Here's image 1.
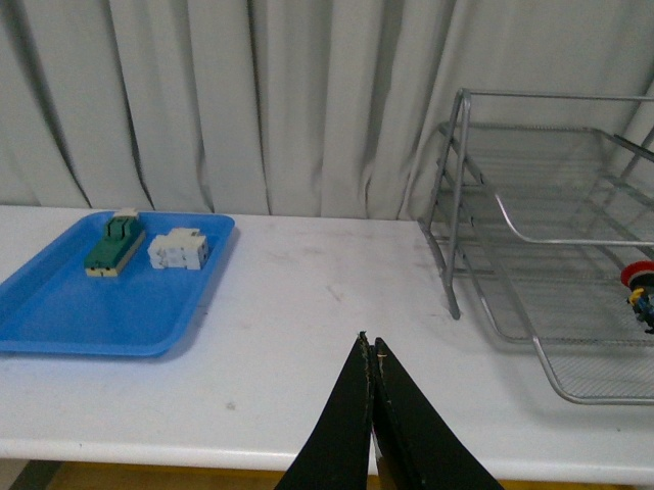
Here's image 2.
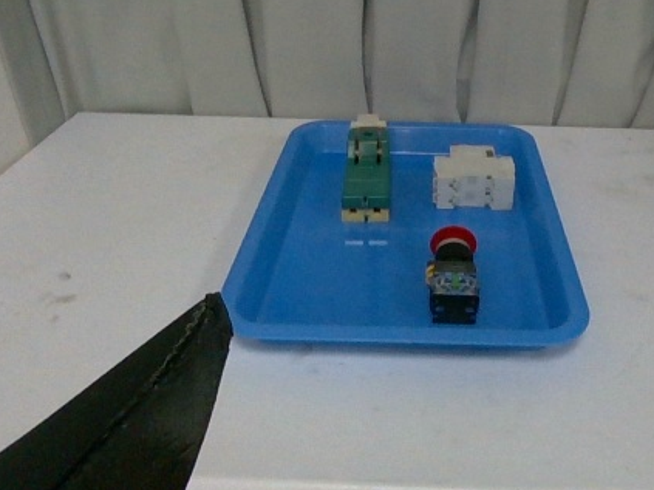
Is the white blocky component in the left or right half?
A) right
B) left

A

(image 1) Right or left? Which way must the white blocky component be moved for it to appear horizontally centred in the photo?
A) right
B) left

A

